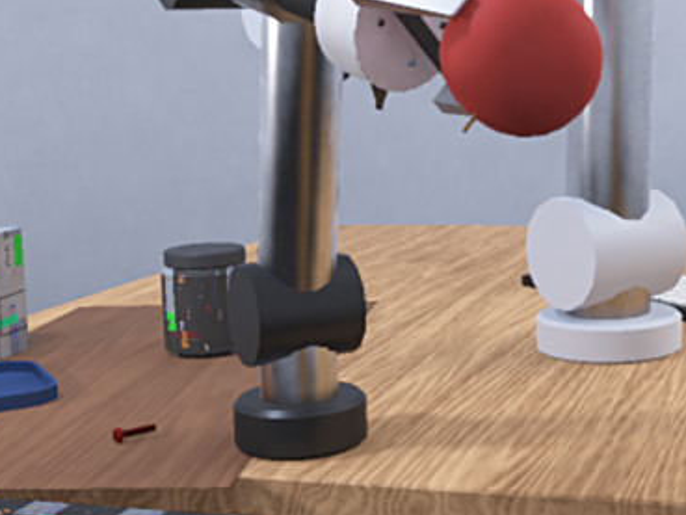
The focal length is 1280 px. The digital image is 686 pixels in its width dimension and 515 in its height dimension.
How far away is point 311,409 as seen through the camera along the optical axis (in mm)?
882

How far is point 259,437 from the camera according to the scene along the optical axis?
0.89 m

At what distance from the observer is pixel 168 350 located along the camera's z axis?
1228mm

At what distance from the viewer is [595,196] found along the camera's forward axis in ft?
3.63

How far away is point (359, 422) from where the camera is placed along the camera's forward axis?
0.90 meters

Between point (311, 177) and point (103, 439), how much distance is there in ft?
0.87

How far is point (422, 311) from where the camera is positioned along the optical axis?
4.553ft

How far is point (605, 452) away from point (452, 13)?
39.6 cm

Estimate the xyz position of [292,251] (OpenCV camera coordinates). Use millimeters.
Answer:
(-33, -4, 873)

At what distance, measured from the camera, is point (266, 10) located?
72.5 cm

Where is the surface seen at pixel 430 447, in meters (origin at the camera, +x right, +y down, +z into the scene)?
(0.061, 0.132, 0.901)

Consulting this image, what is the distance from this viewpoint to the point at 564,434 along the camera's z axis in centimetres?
91.1

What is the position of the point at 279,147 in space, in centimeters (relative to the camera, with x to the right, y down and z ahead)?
(-4.1, -7.2, 85.3)

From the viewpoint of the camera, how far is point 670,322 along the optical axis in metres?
1.11
